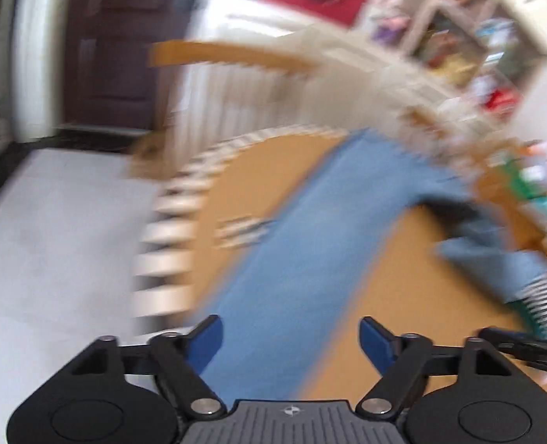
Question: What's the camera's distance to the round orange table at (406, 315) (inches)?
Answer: 12.9 inches

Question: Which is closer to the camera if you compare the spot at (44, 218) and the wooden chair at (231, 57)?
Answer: the wooden chair at (231, 57)

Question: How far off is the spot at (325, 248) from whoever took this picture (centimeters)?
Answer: 36.1 centimeters

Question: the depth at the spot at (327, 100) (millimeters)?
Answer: 1217 millimeters

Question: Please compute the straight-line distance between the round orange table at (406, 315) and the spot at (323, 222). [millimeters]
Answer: 168 millimeters

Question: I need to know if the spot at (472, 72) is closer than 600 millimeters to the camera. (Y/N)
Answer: N

